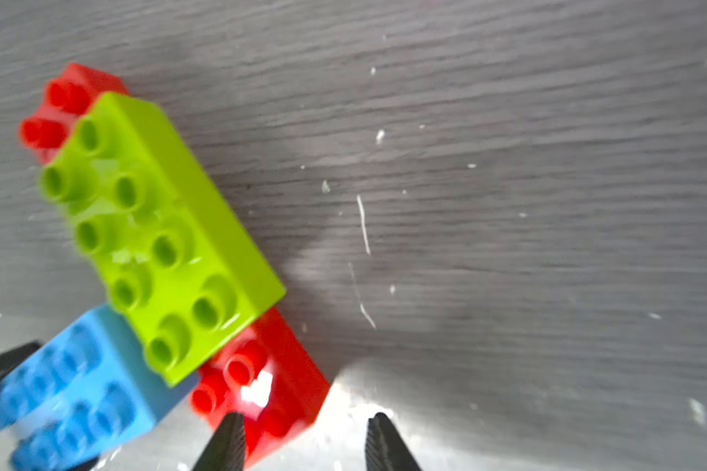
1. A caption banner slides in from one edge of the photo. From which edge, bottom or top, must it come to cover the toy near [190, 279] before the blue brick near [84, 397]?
Top.
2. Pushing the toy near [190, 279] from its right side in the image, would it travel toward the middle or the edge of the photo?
The edge.
